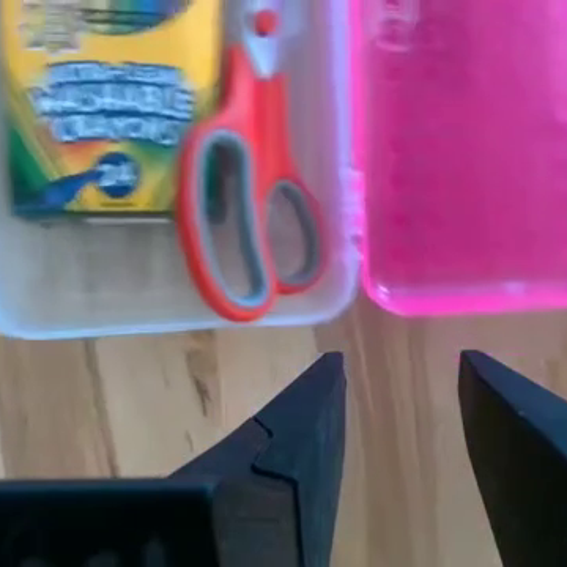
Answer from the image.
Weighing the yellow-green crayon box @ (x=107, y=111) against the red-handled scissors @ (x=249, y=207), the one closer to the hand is the red-handled scissors.
